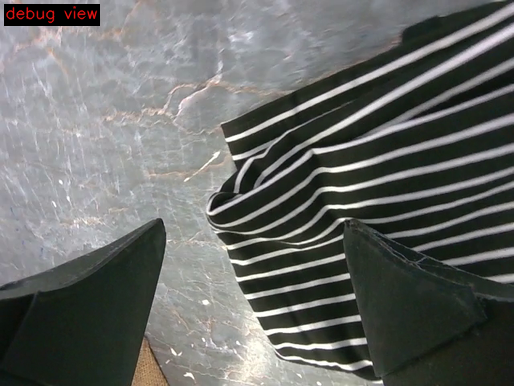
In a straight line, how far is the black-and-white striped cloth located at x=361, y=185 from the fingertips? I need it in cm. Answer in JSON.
{"answer_cm": 5.3}

